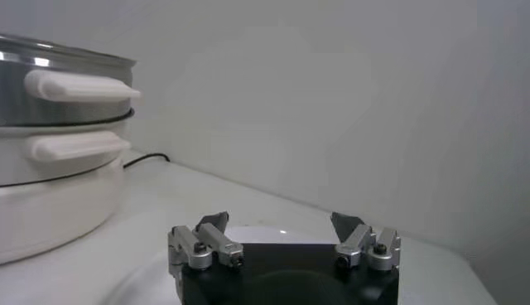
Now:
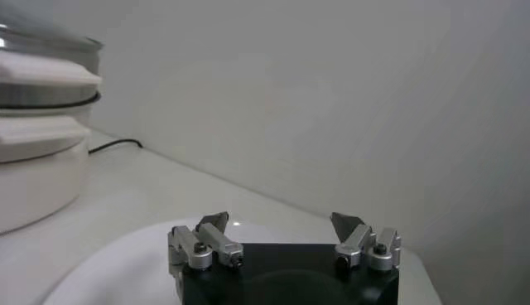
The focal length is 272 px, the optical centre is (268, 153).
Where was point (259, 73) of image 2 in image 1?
[284, 79]
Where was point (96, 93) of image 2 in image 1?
[130, 109]
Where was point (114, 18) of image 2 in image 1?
[139, 37]
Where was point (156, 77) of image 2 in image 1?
[182, 90]
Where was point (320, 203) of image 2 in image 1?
[353, 207]
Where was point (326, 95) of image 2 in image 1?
[355, 97]
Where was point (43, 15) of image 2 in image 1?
[73, 40]
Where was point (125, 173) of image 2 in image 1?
[157, 186]
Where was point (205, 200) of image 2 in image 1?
[238, 210]
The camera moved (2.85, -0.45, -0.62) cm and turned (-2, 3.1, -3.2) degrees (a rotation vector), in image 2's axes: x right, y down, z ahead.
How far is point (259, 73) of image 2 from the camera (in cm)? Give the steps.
Same point in image 1: (284, 79)
Lens distortion: small
Corrected for the turn = (284, 79) rotated by (2, -3.1, 3.2) degrees = (274, 69)
Disparity in x = 274 - 259 = 15 px
Pixels from centre = 274 - 268 = 6 px
Depth = (focal length * move right - pixels from centre * move ahead) / disparity = (272 * 2.85 - 6 * (-0.62)) / 15 = (775.2 - (-3.72)) / 15 = 778.92 / 15 = 51.9 cm
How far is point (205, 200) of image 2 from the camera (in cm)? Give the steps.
Same point in image 1: (238, 210)
Lens distortion: small
Corrected for the turn = (238, 210) rotated by (2, -3.1, 3.2) degrees = (220, 198)
Disparity in x = 220 - 205 = 15 px
Pixels from centre = 220 - 268 = -48 px
Depth = (focal length * move right - pixels from centre * move ahead) / disparity = (272 * 2.85 - (-48) * (-0.62)) / 15 = (775.2 - 29.76) / 15 = 745.44 / 15 = 49.7 cm
